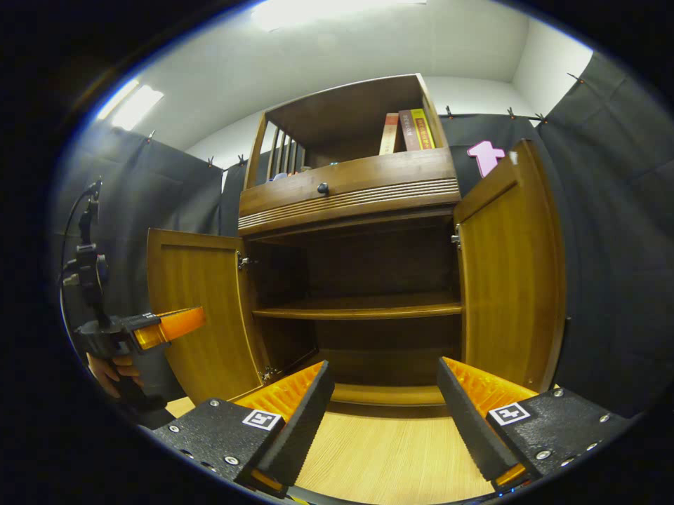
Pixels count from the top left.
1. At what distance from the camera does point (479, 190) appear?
9.6 in.
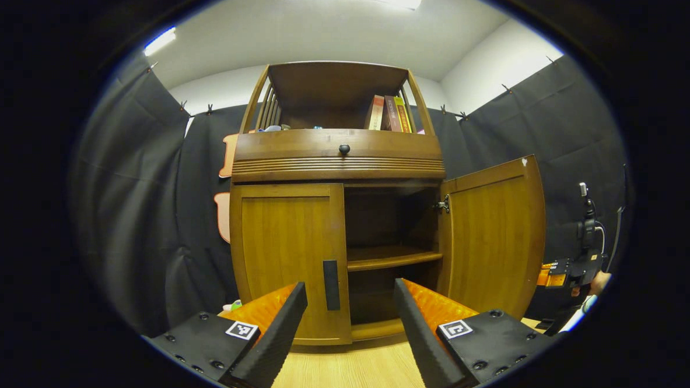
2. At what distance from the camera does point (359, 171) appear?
16.7 in.
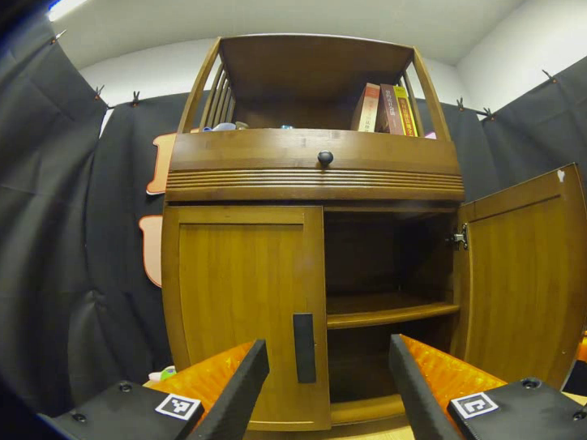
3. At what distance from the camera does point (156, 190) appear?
35.8 in.
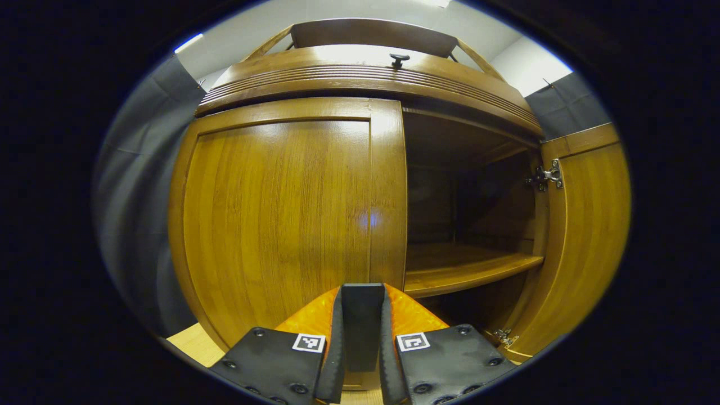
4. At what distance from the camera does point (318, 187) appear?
5.6 in.
